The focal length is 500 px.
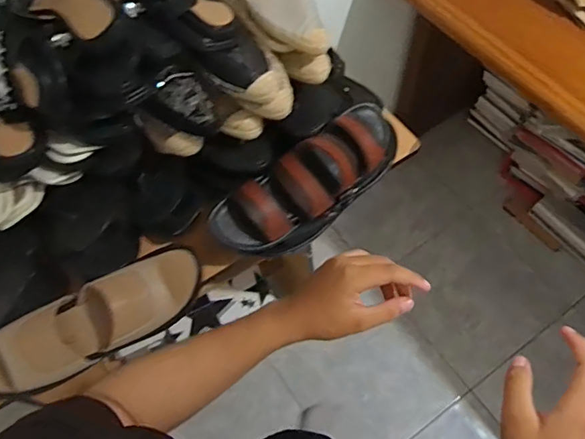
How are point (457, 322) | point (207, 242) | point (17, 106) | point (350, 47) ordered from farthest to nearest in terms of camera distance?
point (457, 322) → point (350, 47) → point (207, 242) → point (17, 106)

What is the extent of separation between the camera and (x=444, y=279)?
58.18 inches

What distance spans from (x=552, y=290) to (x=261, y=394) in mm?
930

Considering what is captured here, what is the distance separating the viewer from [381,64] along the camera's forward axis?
136.9 centimetres

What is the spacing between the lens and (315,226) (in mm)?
758

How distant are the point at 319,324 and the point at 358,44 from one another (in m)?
0.989

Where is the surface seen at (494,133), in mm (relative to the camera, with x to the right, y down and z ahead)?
(681, -291, 1678)

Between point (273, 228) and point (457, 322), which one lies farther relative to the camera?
point (457, 322)

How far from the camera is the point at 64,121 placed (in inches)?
23.67

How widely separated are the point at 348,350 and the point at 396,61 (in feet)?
2.663

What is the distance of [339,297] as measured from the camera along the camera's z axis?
44.3cm

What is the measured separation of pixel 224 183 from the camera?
0.775 metres

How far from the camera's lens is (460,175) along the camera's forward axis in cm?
174.4

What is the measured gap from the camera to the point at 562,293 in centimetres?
151.2

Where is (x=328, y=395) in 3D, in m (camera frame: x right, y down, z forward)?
(0.093, 0.462, 1.310)

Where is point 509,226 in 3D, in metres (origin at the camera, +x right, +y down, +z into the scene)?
(0.712, 0.022, 1.638)

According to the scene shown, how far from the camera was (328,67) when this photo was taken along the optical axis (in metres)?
0.749

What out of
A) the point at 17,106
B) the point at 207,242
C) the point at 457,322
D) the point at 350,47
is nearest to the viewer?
the point at 17,106

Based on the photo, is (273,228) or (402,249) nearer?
(273,228)

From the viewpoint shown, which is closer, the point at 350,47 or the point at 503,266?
the point at 350,47

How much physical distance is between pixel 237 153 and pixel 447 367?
36.77 inches

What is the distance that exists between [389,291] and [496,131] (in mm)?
1386

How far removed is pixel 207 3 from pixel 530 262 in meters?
1.339
